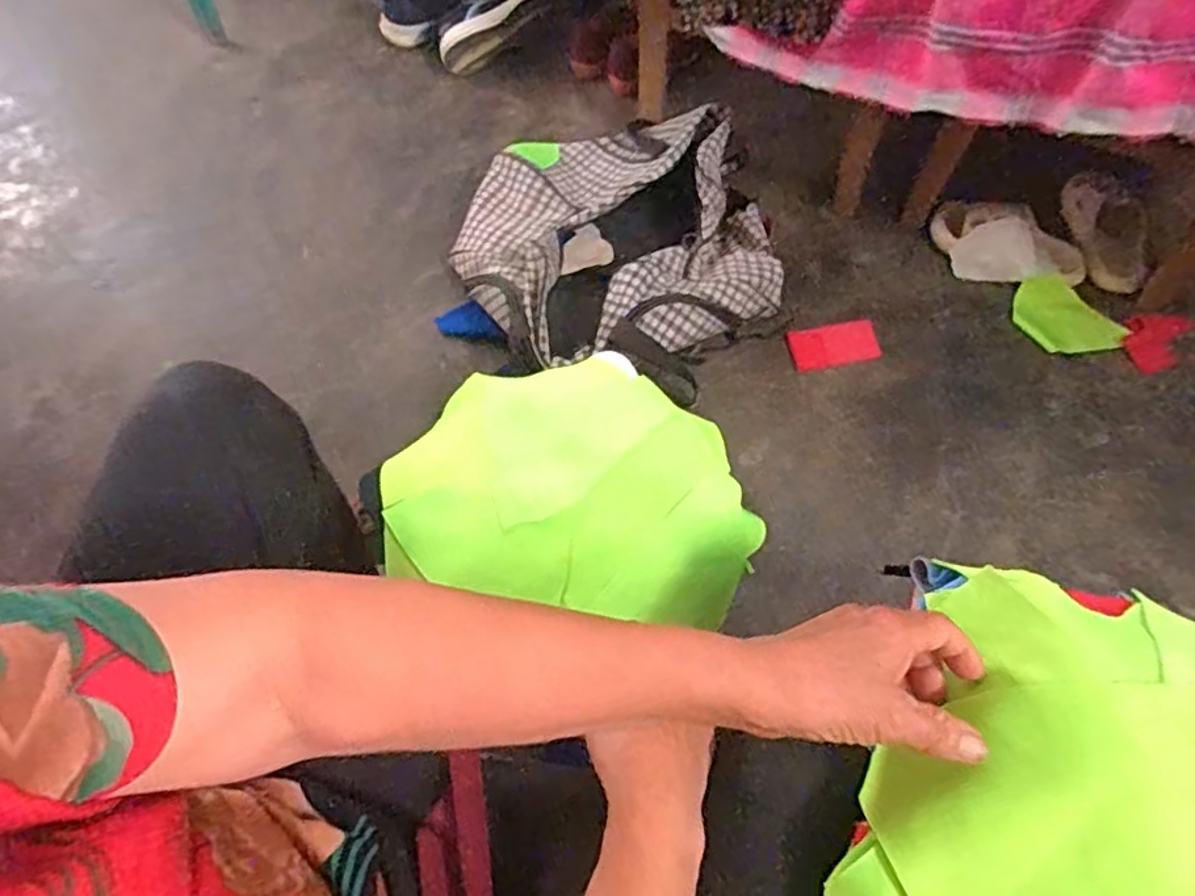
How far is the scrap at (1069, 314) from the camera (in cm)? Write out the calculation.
Opposite edges: (1024, 280), (1114, 350)
Actual span: about 17.4 cm
Span in pixels = sqrt((1114 - 1024)^2 + (350 - 280)^2) = 114 px
Focal length: about 740 px
Distance from the camera = focal length * actual span / span in pixels = 740 * 17.4 / 114 = 112.9 cm
